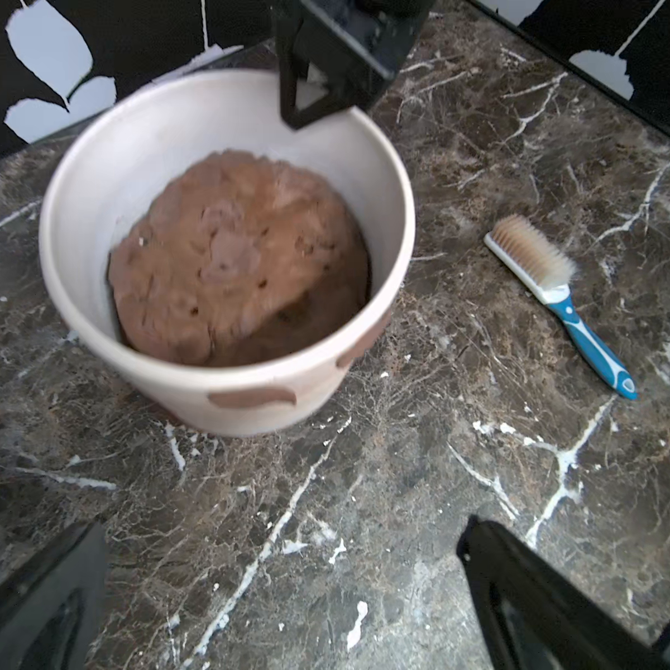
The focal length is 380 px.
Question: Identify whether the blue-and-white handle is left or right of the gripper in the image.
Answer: right

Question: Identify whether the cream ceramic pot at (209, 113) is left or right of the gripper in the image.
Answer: left

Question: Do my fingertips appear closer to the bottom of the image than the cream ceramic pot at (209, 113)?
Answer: yes

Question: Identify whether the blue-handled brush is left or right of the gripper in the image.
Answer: right

